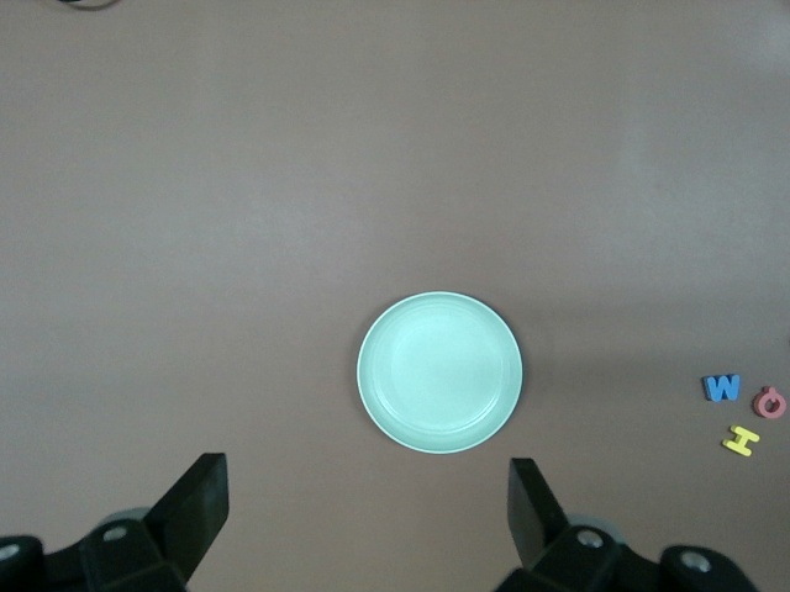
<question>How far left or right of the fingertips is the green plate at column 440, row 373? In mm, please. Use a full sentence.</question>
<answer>Seen from the wrist camera, the green plate at column 440, row 373 is offset from the fingertips by 61 mm right.</answer>
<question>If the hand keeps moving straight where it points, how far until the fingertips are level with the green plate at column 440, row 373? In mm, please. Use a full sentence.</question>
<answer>Looking down the gripper's axis, the fingertips are behind the green plate at column 440, row 373 by 434 mm.</answer>
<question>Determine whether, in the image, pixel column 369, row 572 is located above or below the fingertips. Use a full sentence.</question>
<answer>In the image, pixel column 369, row 572 is below the fingertips.</answer>
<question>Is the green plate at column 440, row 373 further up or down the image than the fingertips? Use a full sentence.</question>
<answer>The green plate at column 440, row 373 is further up in the image.</answer>
